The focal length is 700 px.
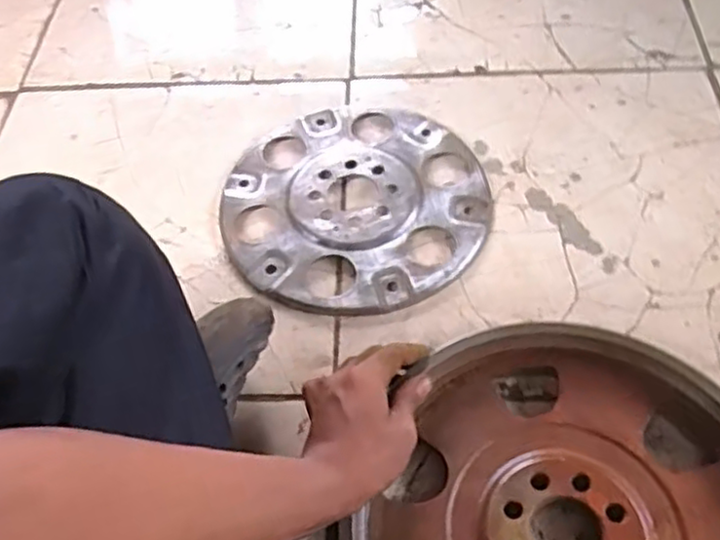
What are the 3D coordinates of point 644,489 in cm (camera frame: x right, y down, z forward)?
(20.6, 15.9, 51.5)

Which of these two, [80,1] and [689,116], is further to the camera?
[80,1]

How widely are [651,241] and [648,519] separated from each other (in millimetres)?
271

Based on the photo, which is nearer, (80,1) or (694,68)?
(694,68)

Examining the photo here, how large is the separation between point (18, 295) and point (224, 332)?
0.168 meters

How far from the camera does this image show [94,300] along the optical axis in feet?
1.315

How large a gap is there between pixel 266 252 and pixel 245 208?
69 millimetres

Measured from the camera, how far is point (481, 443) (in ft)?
1.798

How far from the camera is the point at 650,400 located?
0.551 meters

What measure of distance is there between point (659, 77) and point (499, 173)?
231 mm

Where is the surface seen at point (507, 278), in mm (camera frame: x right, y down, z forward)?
(135, 8, 649)

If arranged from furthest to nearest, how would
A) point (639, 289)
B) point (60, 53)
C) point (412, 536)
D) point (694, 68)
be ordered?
point (60, 53), point (694, 68), point (639, 289), point (412, 536)

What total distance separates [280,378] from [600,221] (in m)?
0.341

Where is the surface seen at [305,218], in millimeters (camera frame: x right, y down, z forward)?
(-55, -51, 700)

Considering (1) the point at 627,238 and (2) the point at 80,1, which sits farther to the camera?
(2) the point at 80,1

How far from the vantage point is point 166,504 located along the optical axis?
34.8 centimetres

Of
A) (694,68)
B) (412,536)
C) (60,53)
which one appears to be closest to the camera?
(412,536)

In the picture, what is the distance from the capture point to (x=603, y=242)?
0.669 meters

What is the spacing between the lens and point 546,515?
52.7 centimetres

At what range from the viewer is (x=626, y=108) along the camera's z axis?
2.522 ft

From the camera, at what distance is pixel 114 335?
410 mm

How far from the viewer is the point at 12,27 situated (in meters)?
0.929

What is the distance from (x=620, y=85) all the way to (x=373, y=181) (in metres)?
0.306
